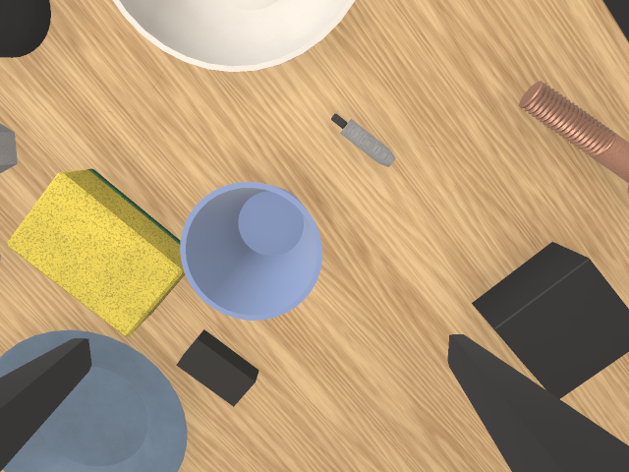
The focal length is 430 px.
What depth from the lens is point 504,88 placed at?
0.949 feet

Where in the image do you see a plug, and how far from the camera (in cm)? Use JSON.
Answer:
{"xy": [365, 141], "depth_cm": 28.7}

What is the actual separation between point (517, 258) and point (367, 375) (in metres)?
0.145

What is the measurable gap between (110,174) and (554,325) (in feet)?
1.055

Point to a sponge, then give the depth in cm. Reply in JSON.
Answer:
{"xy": [100, 249], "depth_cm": 28.1}

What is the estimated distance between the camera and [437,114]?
294mm

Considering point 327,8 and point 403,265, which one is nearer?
point 327,8

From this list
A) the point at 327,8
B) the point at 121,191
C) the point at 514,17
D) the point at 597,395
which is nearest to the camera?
the point at 327,8

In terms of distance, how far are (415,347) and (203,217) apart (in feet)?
0.636

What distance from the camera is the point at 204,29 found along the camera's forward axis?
0.272 m

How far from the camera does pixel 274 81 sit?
0.292m

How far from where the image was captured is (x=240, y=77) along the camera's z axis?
0.292 metres

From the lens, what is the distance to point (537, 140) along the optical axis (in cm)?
29.6

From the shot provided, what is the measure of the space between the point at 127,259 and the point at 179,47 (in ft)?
0.447

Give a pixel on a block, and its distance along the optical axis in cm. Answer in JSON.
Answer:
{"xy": [218, 368], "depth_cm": 32.2}

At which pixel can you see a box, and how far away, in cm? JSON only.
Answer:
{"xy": [558, 318], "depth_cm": 27.5}

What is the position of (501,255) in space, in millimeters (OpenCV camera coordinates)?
(138, 14, 314)

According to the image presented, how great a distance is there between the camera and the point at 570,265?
27.4 cm

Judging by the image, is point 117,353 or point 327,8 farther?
point 117,353

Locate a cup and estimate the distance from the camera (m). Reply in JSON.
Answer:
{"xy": [251, 251], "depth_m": 0.311}

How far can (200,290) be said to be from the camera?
23.5 cm

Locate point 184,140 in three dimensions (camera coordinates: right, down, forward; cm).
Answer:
(-9.2, -6.8, 30.3)

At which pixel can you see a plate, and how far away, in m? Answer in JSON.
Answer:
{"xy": [104, 413], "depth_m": 0.349}
